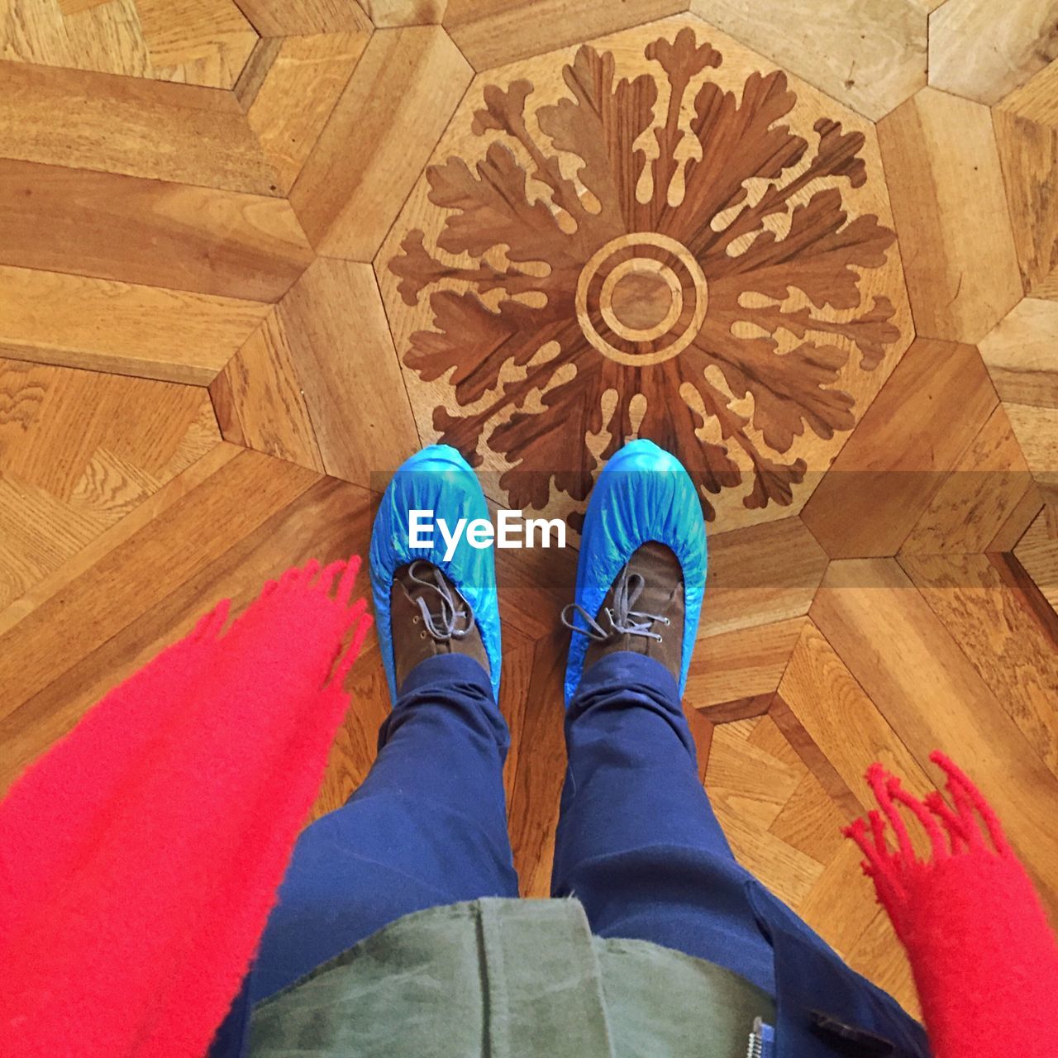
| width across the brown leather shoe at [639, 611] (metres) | 0.081 |
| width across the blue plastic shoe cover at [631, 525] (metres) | 0.111 |
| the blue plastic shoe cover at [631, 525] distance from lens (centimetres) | 97.3 |
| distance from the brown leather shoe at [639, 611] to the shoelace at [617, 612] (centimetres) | 2.3 |
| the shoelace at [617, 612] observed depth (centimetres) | 99.2 |
